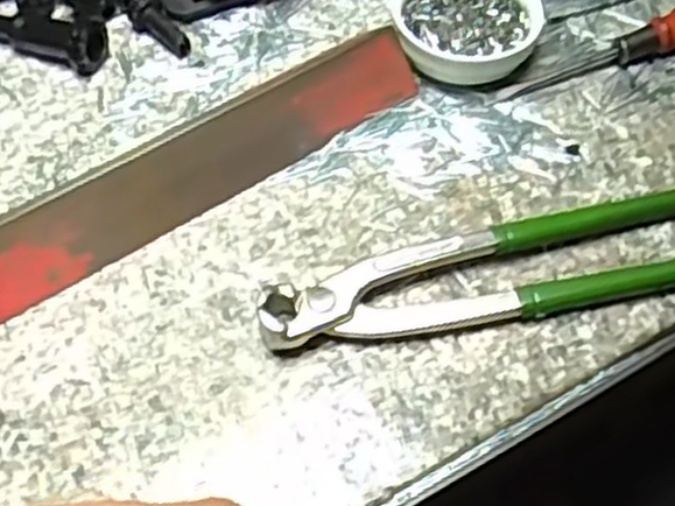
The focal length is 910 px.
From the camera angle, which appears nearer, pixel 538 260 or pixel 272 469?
pixel 272 469

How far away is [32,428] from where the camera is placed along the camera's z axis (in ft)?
1.134

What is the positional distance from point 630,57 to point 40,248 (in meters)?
0.297

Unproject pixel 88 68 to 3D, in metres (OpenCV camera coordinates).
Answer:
(-0.123, -0.091, 0.450)

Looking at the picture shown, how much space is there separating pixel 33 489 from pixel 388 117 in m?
0.225

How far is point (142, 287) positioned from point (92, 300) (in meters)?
0.021

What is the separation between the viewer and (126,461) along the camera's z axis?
1.114 feet

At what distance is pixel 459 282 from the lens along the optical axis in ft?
1.262

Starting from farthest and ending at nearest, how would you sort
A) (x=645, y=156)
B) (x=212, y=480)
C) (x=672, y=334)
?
(x=645, y=156)
(x=672, y=334)
(x=212, y=480)

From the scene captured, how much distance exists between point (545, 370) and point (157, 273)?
164 millimetres

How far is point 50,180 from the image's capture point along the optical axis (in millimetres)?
416

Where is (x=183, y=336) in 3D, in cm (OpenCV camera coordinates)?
(-6.2, 3.4, 36.9)

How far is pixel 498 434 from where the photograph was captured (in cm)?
34.7

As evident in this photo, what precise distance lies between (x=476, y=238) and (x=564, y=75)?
0.403 feet

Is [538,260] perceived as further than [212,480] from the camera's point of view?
Yes

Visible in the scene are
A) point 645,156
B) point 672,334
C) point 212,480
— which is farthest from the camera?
point 645,156

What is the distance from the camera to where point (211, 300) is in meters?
0.379

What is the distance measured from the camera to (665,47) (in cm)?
45.7

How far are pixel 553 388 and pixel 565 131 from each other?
13.7cm

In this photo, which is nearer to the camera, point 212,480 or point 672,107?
point 212,480

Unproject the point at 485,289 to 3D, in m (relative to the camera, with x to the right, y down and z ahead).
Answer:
(0.062, 0.015, 0.383)

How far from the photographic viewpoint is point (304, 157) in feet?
1.381

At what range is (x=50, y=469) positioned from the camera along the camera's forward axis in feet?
1.106
